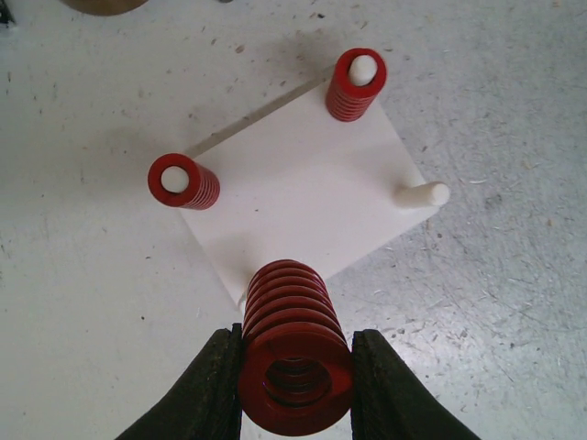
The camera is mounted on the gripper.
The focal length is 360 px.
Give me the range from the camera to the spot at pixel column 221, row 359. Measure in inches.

About 2.9 in from the camera.

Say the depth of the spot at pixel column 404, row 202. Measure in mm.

235 mm or so.

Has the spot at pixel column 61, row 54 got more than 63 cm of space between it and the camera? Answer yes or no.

No.

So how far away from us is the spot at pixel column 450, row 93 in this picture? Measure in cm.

Close to 26.6 cm.

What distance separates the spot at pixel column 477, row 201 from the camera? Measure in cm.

That's 26.7 cm.

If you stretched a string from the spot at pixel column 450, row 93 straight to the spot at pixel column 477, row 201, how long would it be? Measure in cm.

The distance is about 8.3 cm.

